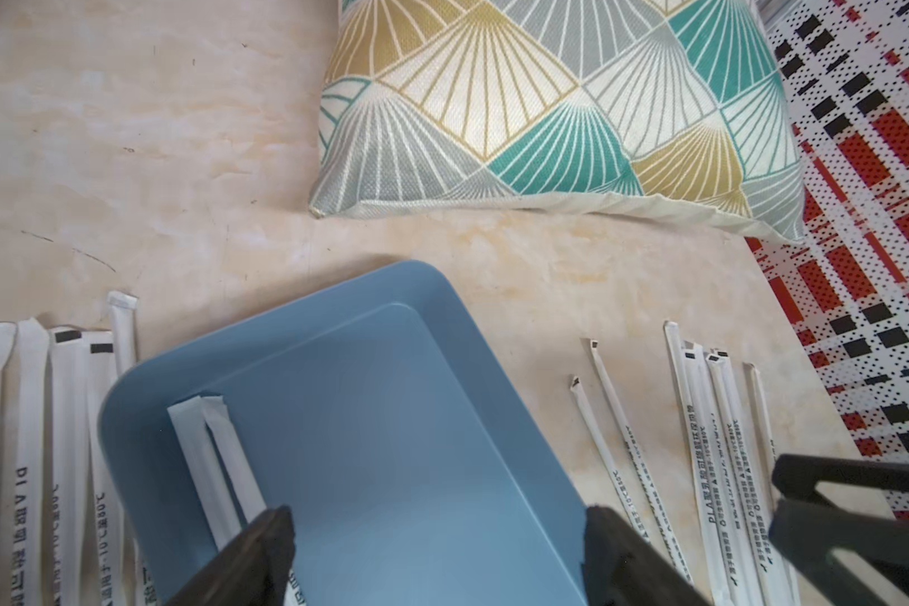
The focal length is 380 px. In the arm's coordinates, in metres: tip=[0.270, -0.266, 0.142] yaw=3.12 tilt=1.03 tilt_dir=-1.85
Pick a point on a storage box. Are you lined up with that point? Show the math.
Storage box: at (386, 437)
Spot straight below the gripper: (338, 533)
Error right in the image ≈ 0.022 m
Error up in the image ≈ 0.047 m
Image right, in the arm's axes = (cos(yaw), sin(yaw)) = (cos(3.12), sin(3.12)) = (-1.000, 0.022)
Image up, in the arm's axes = (-sin(yaw), cos(yaw)) = (-0.022, -1.000)
Move = error right × image right + error up × image up = 0.022 × (-1.000, 0.022) + 0.047 × (-0.022, -1.000) = (-0.023, -0.047) m
Target = tip + move = (0.270, -0.266) + (-0.023, -0.047) = (0.247, -0.313) m
Distance to move = √((-0.023)² + (-0.047)²) = 0.052 m
Lined up (within 0.02 m)? 0.052 ≥ 0.02, so no
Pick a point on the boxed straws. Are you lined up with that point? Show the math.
Boxed straws: at (209, 466)
Spot straight below the gripper: (338, 533)
Error right in the image ≈ -0.068 m
Error up in the image ≈ 0.027 m
Image right, in the arm's axes = (cos(yaw), sin(yaw)) = (cos(3.12), sin(3.12)) = (-1.000, 0.022)
Image up, in the arm's axes = (-sin(yaw), cos(yaw)) = (-0.022, -1.000)
Move = error right × image right + error up × image up = -0.068 × (-1.000, 0.022) + 0.027 × (-0.022, -1.000) = (0.067, -0.028) m
Target = tip + move = (0.270, -0.266) + (0.067, -0.028) = (0.337, -0.294) m
Distance to move = √(0.067² + (-0.028)²) = 0.073 m
Lined up (within 0.02 m)? 0.073 ≥ 0.02, so no
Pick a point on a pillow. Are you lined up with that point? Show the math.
Pillow: at (560, 100)
Spot straight below the gripper: (338, 533)
Error right in the image ≈ 0.077 m
Error up in the image ≈ 0.204 m
Image right, in the arm's axes = (cos(yaw), sin(yaw)) = (cos(3.12), sin(3.12)) = (-1.000, 0.022)
Image up, in the arm's axes = (-sin(yaw), cos(yaw)) = (-0.022, -1.000)
Move = error right × image right + error up × image up = 0.077 × (-1.000, 0.022) + 0.204 × (-0.022, -1.000) = (-0.081, -0.202) m
Target = tip + move = (0.270, -0.266) + (-0.081, -0.202) = (0.189, -0.468) m
Distance to move = √((-0.081)² + (-0.202)²) = 0.218 m
Lined up (within 0.02 m)? 0.218 ≥ 0.02, so no
